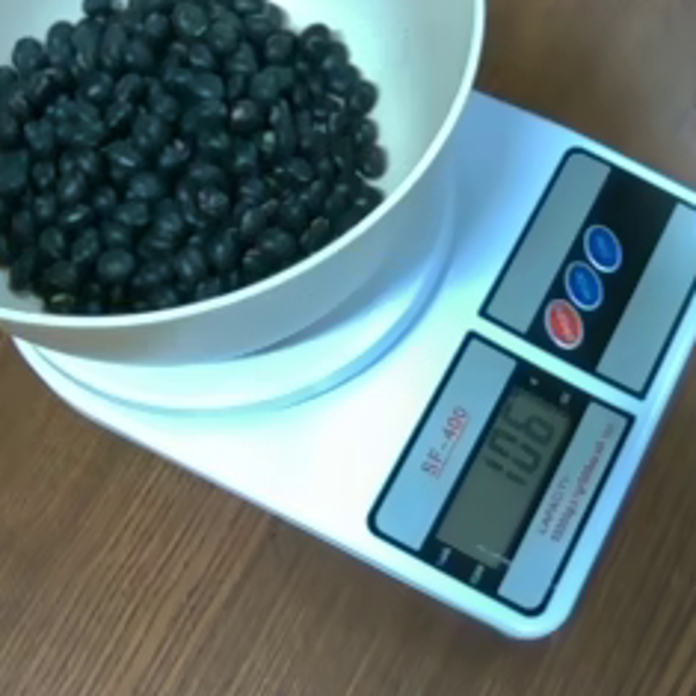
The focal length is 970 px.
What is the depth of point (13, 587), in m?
0.290
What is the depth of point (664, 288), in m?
0.297
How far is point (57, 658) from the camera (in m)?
0.283
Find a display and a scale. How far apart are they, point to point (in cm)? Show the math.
Display: at (522, 439), depth ≈ 28.2 cm
Scale: at (430, 427), depth ≈ 27.9 cm
Gap across the image ≈ 2.7 cm
Depth gap = 28.2 − 27.9 = 0.3 cm
Total distance = √(gap across the image² + depth gap²) = √(2.7² + 0.3²) = 2.7 cm
